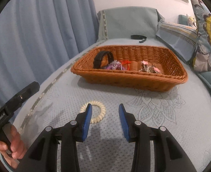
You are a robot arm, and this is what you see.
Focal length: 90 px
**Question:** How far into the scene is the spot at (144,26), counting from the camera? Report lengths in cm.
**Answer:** 76.7cm

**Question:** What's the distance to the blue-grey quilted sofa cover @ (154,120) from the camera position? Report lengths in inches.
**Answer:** 5.2in

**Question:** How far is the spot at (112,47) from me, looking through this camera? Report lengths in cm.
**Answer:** 30.9cm

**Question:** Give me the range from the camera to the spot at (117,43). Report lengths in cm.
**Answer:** 65.1cm

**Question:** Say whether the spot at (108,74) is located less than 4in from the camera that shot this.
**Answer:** No

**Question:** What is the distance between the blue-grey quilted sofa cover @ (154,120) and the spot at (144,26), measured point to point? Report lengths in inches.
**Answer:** 42.2in

